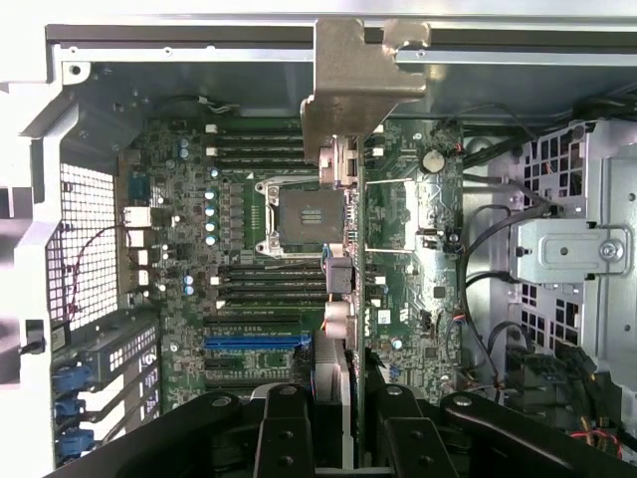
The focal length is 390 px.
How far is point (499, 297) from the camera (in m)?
0.387
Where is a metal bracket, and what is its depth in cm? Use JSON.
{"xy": [361, 84], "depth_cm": 8.3}
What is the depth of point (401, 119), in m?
0.363
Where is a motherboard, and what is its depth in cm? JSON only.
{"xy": [251, 231], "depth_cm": 36.2}
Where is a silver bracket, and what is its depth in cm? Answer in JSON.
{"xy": [558, 251], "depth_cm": 29.1}
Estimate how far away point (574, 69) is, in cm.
22.5
